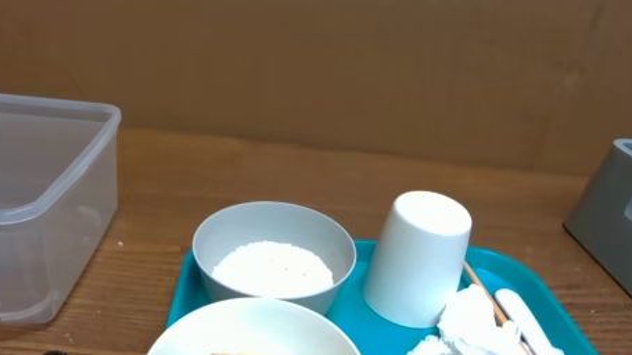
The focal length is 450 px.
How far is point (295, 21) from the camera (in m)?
0.534
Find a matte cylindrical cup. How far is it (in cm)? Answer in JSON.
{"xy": [410, 286], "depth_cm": 32.4}
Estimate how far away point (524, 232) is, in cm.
48.5
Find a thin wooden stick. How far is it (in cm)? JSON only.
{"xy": [476, 280], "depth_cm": 36.9}
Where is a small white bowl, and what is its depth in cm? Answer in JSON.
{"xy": [259, 326], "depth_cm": 28.3}
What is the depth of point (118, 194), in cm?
45.7
